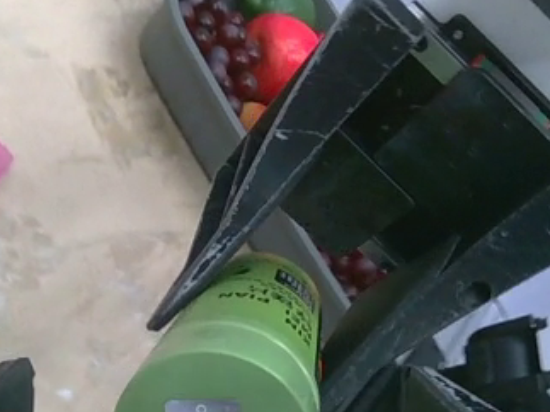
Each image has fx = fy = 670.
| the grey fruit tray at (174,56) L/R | Left. |
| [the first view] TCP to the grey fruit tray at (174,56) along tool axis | 35.9 cm. |
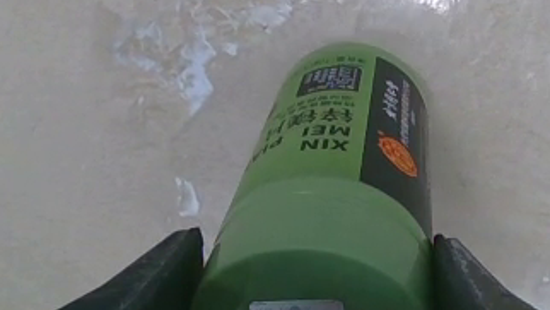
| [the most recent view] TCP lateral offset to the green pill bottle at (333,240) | Right: 0.5 cm. |
